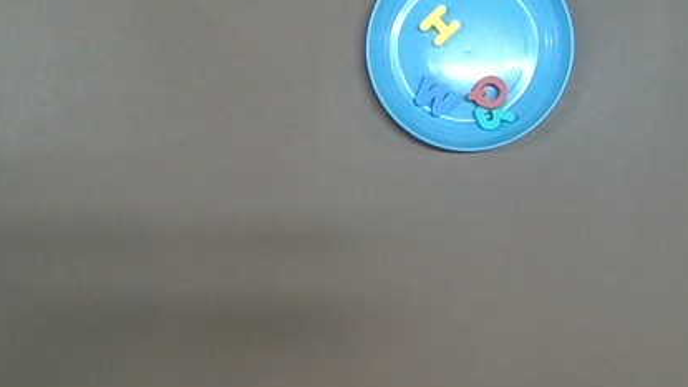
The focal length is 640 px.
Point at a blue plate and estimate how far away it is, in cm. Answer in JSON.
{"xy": [469, 48], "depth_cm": 62.9}
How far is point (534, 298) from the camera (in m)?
0.653
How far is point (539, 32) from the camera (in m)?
0.621
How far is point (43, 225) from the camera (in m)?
0.670
